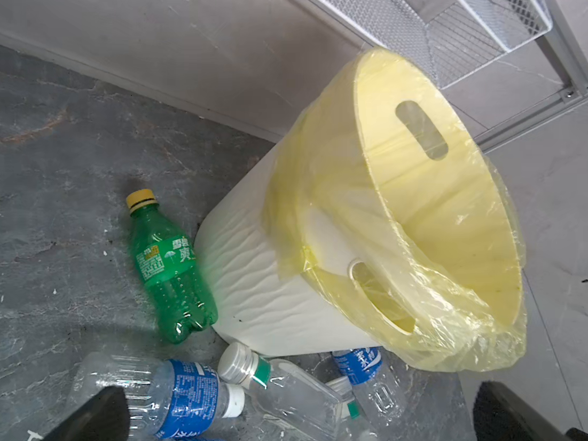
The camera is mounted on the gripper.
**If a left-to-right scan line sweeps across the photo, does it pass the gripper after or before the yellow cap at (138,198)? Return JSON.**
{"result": "after"}

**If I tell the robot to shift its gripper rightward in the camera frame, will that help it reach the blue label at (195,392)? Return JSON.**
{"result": "no"}

